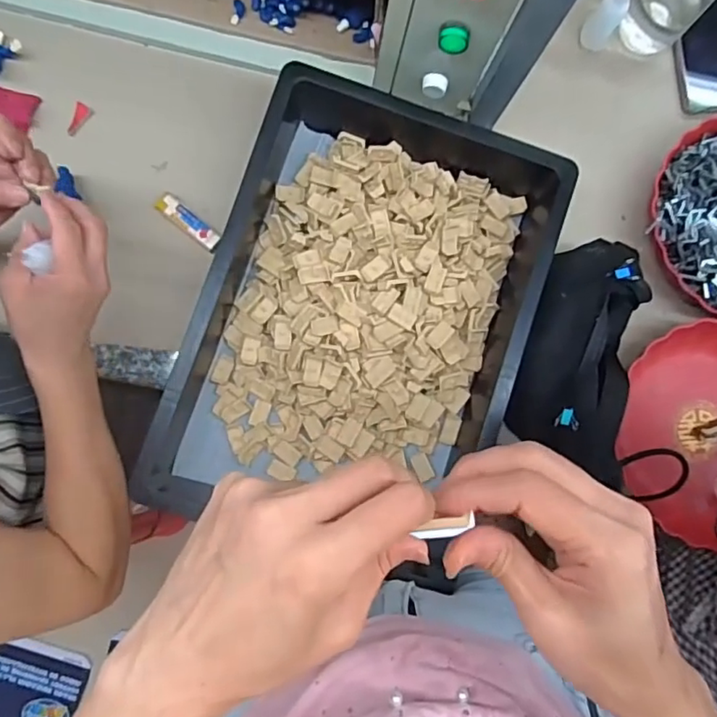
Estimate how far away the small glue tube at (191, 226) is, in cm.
62.2
